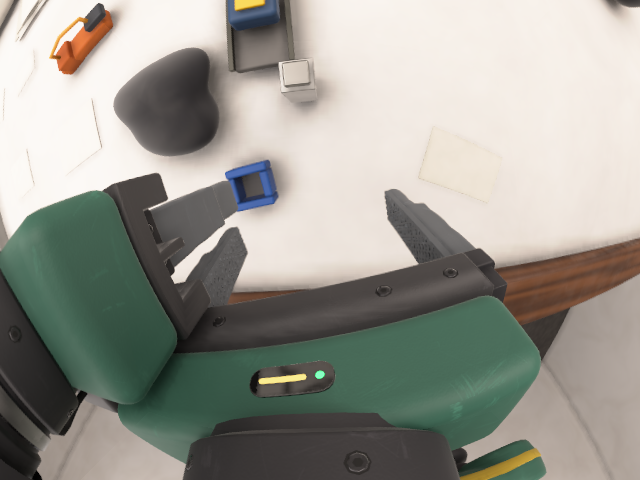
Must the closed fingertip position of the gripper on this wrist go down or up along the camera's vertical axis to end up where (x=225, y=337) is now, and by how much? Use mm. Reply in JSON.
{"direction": "down", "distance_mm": 40}

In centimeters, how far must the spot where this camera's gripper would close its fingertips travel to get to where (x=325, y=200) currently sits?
13.1

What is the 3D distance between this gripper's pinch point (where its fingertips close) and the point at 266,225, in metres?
0.153

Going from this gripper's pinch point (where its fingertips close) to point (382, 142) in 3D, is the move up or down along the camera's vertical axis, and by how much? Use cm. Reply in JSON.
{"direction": "up", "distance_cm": 10.3}

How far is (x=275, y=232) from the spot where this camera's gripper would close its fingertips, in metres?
0.152

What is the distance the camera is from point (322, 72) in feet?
0.812

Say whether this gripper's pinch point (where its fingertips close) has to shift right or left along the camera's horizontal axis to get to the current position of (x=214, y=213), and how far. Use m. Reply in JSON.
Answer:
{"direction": "left", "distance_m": 0.054}

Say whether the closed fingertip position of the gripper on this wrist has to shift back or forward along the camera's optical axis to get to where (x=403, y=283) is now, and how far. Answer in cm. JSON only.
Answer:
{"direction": "back", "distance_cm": 11.7}

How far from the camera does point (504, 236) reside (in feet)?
1.072

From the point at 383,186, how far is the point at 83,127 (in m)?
0.477

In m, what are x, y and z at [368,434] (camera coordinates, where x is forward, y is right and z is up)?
(0.031, 0.007, -0.030)

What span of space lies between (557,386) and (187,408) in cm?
289.5

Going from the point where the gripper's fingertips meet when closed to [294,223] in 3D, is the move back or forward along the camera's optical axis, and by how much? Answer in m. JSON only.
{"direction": "forward", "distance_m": 0.138}

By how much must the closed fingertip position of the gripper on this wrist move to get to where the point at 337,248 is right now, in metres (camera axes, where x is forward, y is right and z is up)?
(0.151, 0.029, -0.024)

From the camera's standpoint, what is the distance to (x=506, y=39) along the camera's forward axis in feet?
0.675

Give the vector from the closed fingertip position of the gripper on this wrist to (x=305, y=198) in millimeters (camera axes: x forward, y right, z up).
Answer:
(124, -13, 39)

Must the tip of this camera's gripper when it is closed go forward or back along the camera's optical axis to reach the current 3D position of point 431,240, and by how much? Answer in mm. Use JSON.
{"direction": "back", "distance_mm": 81}

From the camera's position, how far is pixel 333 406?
41 mm

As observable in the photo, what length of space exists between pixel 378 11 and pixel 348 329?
0.338 m

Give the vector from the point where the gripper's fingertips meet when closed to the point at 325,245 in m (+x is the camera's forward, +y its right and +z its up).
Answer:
(0.150, 0.013, -0.020)
